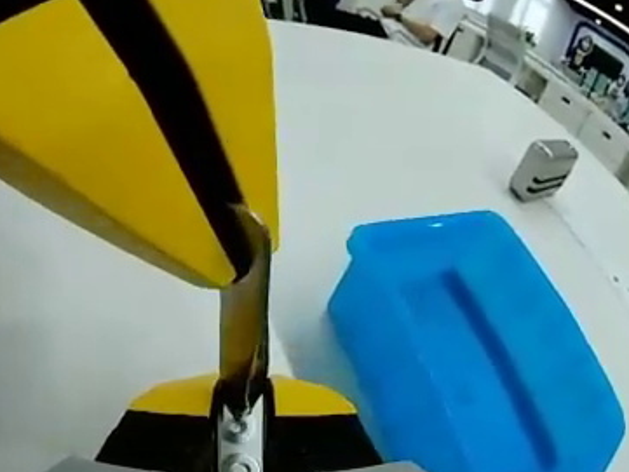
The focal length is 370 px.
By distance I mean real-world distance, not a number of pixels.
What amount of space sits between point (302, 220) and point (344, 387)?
0.112 meters

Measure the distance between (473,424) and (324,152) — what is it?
23.4 cm

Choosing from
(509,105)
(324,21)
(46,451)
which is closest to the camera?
(46,451)

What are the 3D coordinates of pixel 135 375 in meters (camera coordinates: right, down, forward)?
(-0.073, 0.062, 0.136)

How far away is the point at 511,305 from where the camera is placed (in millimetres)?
204

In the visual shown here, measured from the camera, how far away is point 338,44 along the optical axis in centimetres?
58.5

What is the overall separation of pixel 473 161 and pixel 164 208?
420 mm

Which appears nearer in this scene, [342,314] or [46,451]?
[46,451]

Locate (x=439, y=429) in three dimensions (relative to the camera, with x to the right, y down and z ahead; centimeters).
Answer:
(5.0, 7.3, 12.1)

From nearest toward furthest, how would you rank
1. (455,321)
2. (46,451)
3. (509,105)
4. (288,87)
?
(46,451)
(455,321)
(288,87)
(509,105)

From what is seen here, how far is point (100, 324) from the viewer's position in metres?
0.145

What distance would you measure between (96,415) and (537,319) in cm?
23.1

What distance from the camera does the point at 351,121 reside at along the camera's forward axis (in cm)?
36.7

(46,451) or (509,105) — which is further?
(509,105)

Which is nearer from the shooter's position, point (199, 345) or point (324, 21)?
point (199, 345)

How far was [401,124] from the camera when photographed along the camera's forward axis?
1.316ft

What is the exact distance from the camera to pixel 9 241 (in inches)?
5.88

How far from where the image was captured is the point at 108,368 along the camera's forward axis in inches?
5.25

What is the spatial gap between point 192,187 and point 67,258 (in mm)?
158

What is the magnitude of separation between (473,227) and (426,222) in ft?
0.154

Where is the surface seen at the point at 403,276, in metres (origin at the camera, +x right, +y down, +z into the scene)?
(0.052, 0.024, 0.211)

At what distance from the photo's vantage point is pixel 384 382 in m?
0.153

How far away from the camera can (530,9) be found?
4132 mm
